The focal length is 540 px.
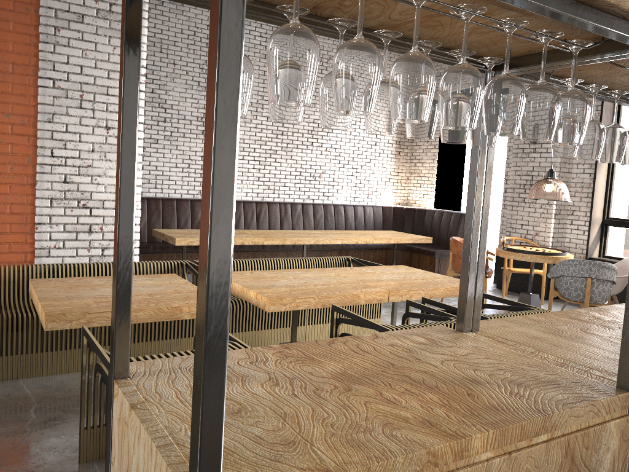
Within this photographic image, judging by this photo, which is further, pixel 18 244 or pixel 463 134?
pixel 18 244

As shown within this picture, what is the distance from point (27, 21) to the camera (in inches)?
168

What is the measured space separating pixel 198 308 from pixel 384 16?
0.97m

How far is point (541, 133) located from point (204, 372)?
3.38 feet

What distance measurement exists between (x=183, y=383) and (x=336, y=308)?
7.73 feet

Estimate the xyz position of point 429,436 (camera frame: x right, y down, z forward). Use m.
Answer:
(0.23, 0.43, 1.10)

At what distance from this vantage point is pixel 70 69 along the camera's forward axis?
4438 mm

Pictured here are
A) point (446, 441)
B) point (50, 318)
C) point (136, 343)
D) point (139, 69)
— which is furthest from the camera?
point (136, 343)

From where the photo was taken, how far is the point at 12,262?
4.39 metres

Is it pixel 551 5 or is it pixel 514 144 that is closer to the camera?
pixel 551 5

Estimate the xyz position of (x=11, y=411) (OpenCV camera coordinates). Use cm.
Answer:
(-187, 115, 337)

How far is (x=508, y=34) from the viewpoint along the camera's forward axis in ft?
4.29

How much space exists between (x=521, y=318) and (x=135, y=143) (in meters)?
1.65

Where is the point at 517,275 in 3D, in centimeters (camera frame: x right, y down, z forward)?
(314, 78, 843)

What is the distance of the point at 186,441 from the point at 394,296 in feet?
10.4

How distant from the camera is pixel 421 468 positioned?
1.04 metres

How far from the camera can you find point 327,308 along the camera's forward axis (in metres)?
5.22

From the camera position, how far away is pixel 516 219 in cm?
850

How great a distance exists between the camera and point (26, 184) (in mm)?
4384

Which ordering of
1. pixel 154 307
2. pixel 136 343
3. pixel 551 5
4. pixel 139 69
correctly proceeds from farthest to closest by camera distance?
pixel 136 343 → pixel 154 307 → pixel 139 69 → pixel 551 5

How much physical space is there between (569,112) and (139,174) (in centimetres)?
405

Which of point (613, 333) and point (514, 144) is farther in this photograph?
point (514, 144)

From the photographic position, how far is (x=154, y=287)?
3643 mm
